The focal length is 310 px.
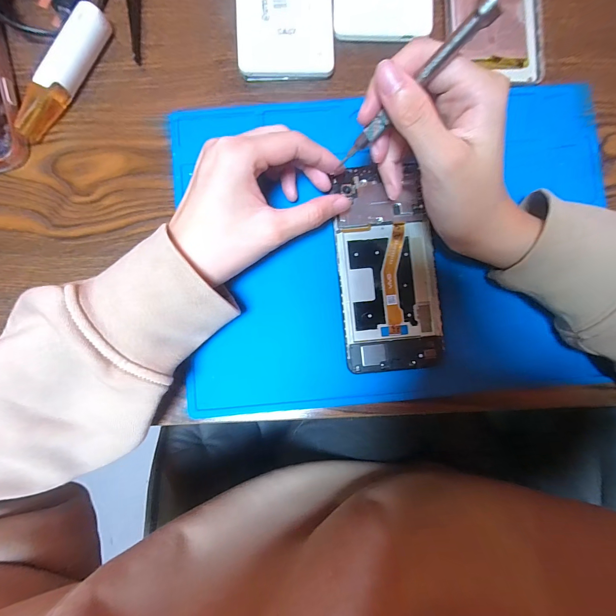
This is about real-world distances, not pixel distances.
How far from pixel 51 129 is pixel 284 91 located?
17.8 cm

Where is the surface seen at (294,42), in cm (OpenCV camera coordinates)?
(-1.0, -19.7, 24.5)

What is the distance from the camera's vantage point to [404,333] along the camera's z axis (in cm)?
22.6

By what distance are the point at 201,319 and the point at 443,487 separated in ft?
0.941

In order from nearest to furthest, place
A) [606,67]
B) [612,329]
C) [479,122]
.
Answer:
[479,122] < [612,329] < [606,67]

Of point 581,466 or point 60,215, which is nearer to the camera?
point 60,215

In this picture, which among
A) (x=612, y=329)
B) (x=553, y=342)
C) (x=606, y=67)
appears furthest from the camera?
(x=606, y=67)

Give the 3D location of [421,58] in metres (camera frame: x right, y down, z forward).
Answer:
(0.057, -0.124, 0.161)

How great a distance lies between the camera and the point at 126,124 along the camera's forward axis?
0.251 m

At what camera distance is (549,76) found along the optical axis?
9.76 inches

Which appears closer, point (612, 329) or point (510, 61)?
point (612, 329)

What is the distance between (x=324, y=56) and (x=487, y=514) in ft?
1.259

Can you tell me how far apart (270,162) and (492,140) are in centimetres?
12.0

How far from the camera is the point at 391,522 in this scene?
0.904ft

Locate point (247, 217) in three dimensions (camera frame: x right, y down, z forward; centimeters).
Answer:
(-3.6, -5.3, 19.0)

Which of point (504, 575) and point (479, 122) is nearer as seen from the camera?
point (479, 122)

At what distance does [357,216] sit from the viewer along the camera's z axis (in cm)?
23.1

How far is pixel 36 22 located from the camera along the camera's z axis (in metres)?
0.269

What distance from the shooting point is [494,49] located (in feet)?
0.804

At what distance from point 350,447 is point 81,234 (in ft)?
1.167

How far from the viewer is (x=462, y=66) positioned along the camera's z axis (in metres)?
0.157

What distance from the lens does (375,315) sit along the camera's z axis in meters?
0.228

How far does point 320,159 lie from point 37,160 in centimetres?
21.6
